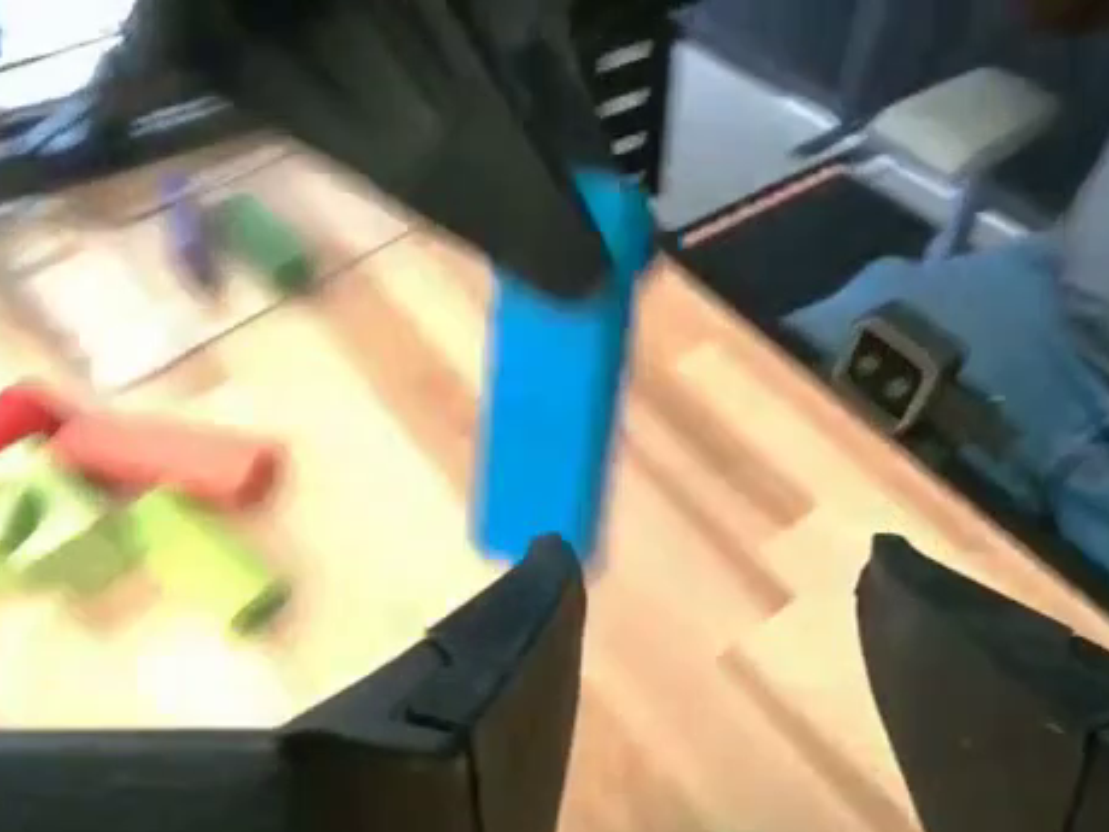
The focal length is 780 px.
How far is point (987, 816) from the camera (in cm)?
7.2
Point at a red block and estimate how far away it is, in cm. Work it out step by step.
Position in the image: (138, 454)
Endpoints: (55, 436), (273, 477)
Size in the image = sqrt((273 - 55)^2 + (477 - 436)^2) = 222 px
True size ≈ 9.5 cm
Distance from the camera = focal length * true size / size in the image = 780 * 9.5 / 222 = 33.4 cm
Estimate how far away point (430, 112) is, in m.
0.123
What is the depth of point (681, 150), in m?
2.049
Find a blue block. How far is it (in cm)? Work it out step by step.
Position in the image: (555, 338)
Endpoints: (487, 352), (619, 377)
Size in the image = sqrt((619 - 487)^2 + (377 - 352)^2) = 134 px
True size ≈ 2.6 cm
Distance from the camera = focal length * true size / size in the image = 780 * 2.6 / 134 = 15.1 cm
